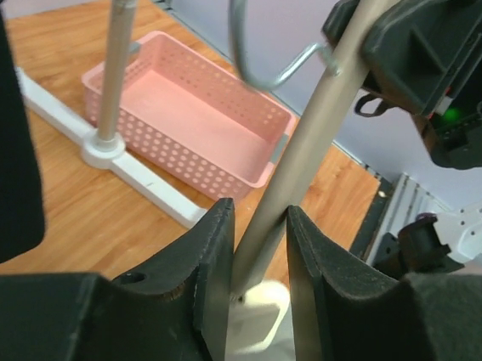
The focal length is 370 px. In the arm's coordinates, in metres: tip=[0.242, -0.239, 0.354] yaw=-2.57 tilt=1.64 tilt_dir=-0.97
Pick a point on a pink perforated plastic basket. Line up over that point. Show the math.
Pink perforated plastic basket: pixel (184, 161)
Going straight down, the gripper lands at: (259, 210)
Error right in the image ≈ -0.010 m
Error up in the image ≈ 0.284 m
Image right, in the arm's axes = (cos(yaw), sin(yaw)) = (cos(-2.57), sin(-2.57)) = (-0.841, -0.541)
Image up, in the arm's axes = (-sin(yaw), cos(yaw)) = (0.541, -0.841)
Move = error right * image right + error up * image up = -0.010 * (-0.841, -0.541) + 0.284 * (0.541, -0.841) = (0.162, -0.233) m
Target = tip + move = (0.242, -0.239) + (0.162, -0.233) = (0.404, -0.472) m
Length of the move = sqrt(0.162^2 + (-0.233)^2) = 0.284 m
Lined up already (within 0.02 m)? 0.284 >= 0.02, so no
